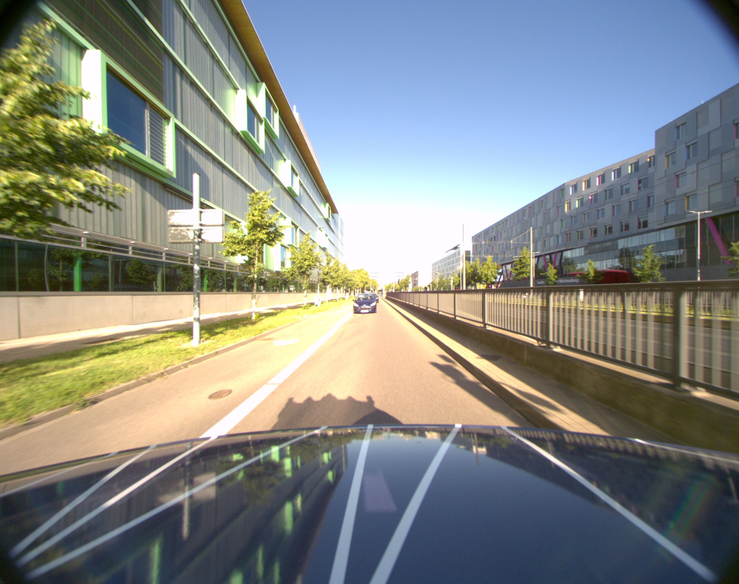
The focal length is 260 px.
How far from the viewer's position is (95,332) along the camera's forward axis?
398 inches

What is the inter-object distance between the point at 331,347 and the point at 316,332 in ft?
11.2

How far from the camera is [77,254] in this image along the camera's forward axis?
13.7 meters

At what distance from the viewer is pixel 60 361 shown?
617 cm

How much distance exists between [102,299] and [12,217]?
28.2 feet

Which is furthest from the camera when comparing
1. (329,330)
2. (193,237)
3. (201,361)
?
(329,330)

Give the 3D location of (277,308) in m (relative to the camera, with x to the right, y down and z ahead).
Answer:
(-8.66, 1.30, 24.01)

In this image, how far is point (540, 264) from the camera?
6044 cm

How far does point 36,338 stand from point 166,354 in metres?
5.57

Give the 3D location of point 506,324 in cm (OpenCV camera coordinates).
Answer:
(285, 63, 546)

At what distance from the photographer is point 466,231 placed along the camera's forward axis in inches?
1270

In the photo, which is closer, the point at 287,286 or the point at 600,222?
the point at 287,286

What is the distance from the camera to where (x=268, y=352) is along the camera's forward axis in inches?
304

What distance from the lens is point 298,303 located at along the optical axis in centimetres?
3391

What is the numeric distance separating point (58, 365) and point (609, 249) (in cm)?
7316

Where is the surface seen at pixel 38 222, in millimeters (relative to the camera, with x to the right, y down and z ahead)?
(-5588, -1208, 4367)

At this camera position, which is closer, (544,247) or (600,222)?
(600,222)

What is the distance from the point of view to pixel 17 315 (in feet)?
26.5

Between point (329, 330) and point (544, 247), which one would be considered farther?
point (544, 247)

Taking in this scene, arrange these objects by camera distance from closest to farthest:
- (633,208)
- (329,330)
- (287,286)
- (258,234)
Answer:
1. (329,330)
2. (258,234)
3. (287,286)
4. (633,208)

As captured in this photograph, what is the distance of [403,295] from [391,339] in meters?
17.8

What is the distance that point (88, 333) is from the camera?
9916mm

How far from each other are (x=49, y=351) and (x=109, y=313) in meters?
4.28
